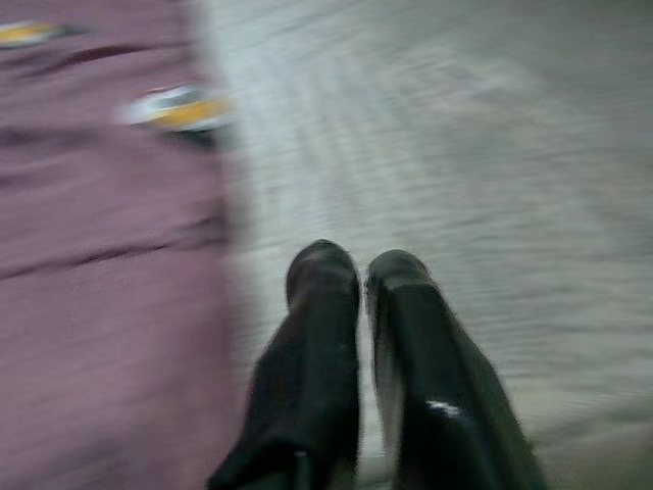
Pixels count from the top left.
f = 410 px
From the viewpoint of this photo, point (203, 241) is 0.215 m away.
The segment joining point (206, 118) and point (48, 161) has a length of 0.124 m.
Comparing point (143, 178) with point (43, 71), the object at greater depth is point (43, 71).
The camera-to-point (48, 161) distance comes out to 0.273 m.
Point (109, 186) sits 0.247 m from the camera.
